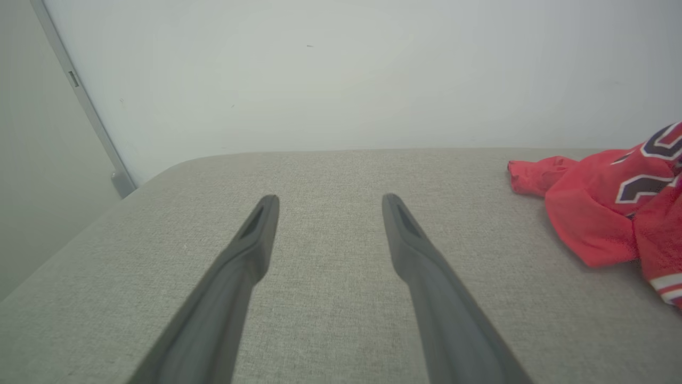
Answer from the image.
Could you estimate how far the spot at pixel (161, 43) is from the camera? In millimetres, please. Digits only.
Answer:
586
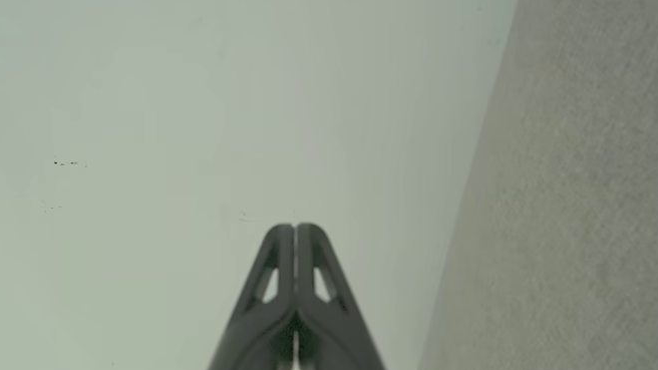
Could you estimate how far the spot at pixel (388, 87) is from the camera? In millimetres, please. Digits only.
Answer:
633
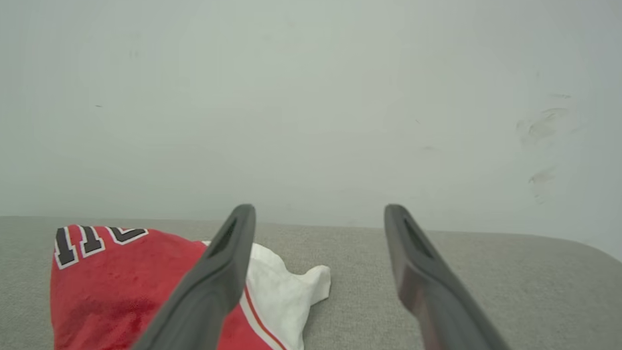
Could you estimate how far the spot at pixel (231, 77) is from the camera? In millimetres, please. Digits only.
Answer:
618
